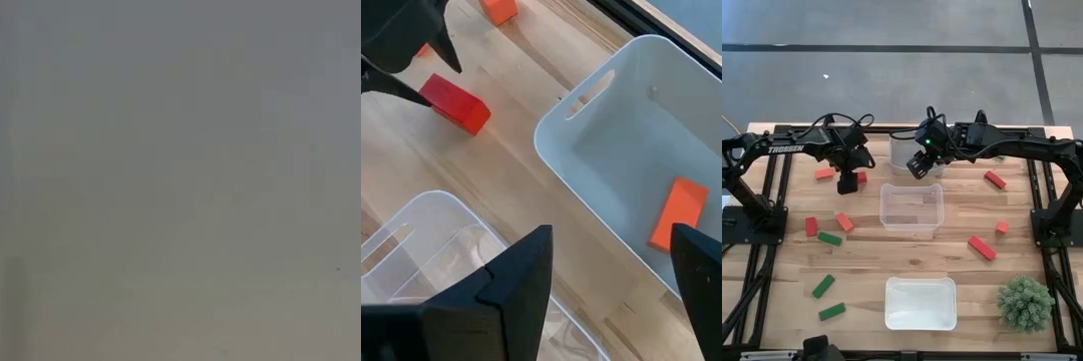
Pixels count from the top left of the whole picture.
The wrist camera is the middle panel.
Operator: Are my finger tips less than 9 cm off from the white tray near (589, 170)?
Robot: no
